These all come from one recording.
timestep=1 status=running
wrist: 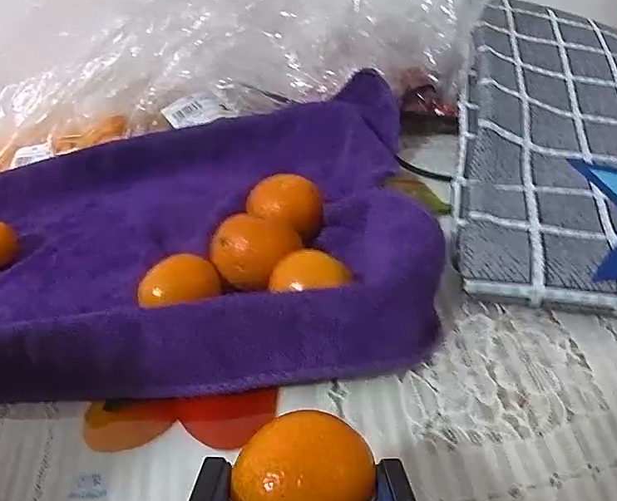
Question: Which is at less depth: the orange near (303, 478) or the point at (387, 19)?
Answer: The orange near (303, 478).

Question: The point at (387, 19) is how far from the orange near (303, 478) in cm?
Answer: Approx. 32.3 centimetres.

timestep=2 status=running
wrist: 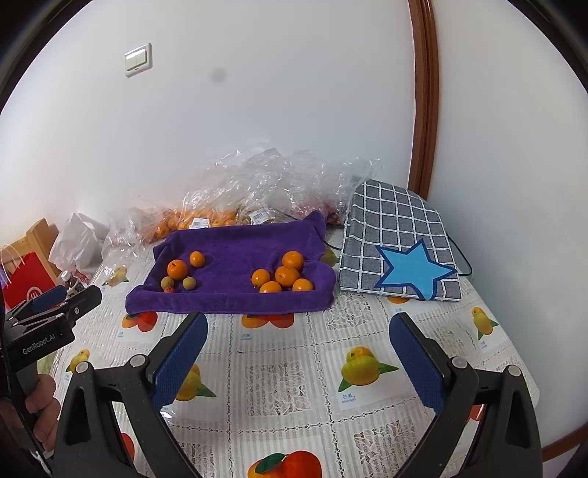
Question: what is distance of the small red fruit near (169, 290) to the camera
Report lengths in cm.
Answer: Approx. 36.3 centimetres.

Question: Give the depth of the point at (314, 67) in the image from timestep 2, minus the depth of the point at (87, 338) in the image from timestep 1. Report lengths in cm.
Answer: 25.8 centimetres.

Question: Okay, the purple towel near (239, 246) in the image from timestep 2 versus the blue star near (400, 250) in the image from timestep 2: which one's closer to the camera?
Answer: The blue star.

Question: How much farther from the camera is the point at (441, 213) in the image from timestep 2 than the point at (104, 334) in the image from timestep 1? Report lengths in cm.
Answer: 38.6 centimetres.

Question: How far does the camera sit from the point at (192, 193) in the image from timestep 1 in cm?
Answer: Approx. 33.6 centimetres.

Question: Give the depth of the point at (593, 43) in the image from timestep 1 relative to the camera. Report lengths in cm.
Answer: Approx. 34.4 centimetres.

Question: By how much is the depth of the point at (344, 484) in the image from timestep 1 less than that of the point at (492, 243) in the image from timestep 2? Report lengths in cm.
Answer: 27.5 centimetres.

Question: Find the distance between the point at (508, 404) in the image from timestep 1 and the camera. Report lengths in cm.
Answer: Approx. 17.2 centimetres.

